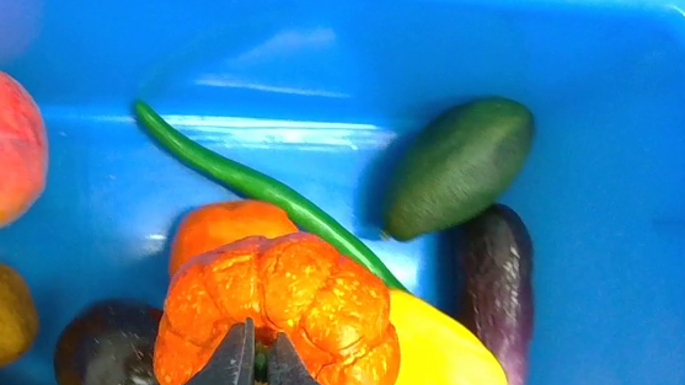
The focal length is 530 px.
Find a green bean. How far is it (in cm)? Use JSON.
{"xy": [253, 185], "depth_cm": 28.1}
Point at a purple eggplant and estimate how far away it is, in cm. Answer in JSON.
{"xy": [497, 310], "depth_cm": 29.4}
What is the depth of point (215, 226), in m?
0.239
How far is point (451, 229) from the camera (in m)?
0.326
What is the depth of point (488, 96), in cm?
28.3
